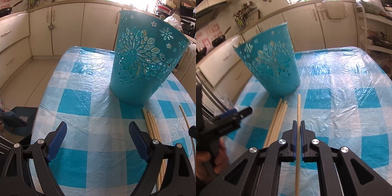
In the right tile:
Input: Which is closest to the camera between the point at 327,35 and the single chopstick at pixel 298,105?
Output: single chopstick at pixel 298,105
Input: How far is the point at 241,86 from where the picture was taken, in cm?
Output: 120.5
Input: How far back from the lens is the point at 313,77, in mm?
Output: 244
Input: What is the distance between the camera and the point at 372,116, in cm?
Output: 11.9
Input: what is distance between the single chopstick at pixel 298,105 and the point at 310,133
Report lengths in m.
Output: 0.070
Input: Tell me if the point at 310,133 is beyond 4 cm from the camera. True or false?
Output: true
